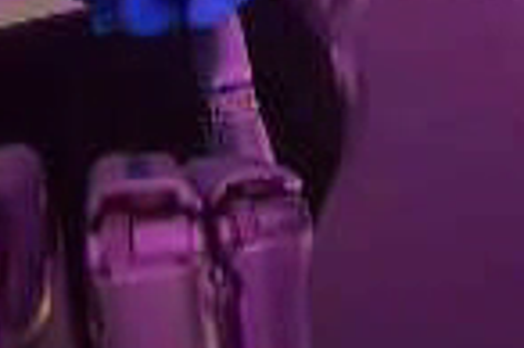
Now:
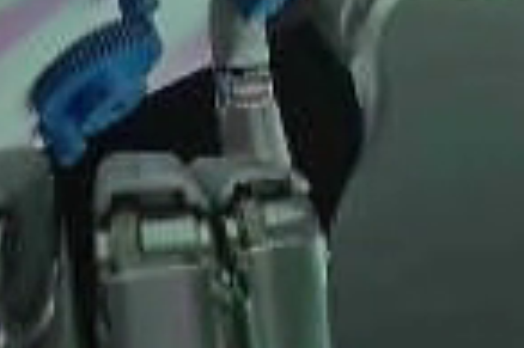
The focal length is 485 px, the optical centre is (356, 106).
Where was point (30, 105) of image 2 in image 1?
out of view
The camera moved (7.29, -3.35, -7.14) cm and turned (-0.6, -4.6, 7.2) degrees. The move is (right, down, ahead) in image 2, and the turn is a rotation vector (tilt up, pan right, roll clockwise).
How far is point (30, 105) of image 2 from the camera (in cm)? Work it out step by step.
Same point in image 1: out of view, so can't triangulate
Depth ≈ 18.5 cm
